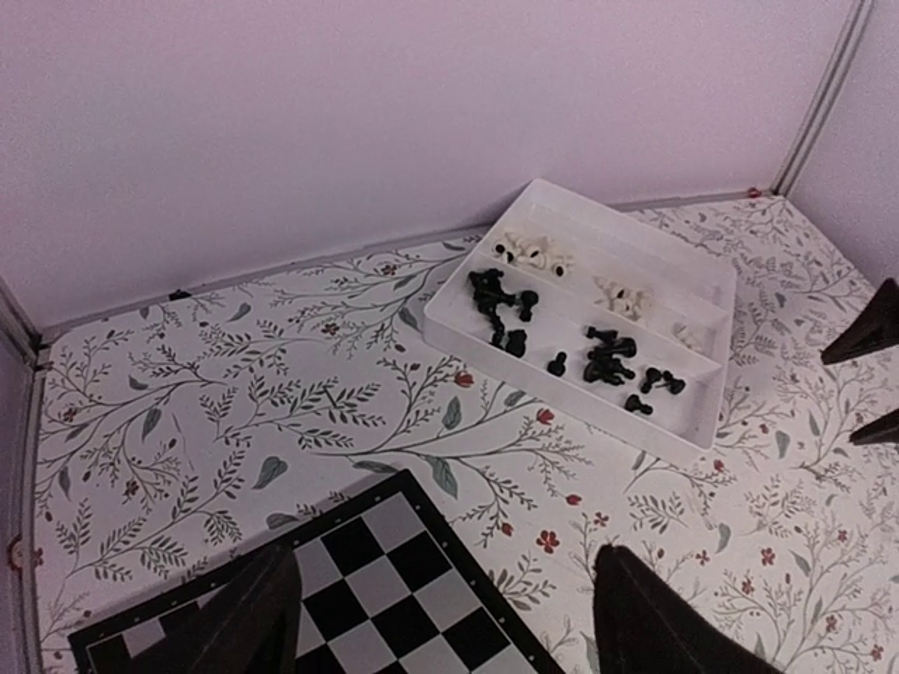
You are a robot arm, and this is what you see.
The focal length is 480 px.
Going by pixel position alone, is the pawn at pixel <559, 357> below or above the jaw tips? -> above
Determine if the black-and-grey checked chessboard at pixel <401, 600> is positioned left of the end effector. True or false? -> true
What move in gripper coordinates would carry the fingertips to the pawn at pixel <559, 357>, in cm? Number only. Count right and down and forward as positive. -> [9.9, 11.2, 30.1]
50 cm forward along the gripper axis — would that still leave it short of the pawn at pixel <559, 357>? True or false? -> false
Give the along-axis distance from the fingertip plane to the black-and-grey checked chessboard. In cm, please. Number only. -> 10.6
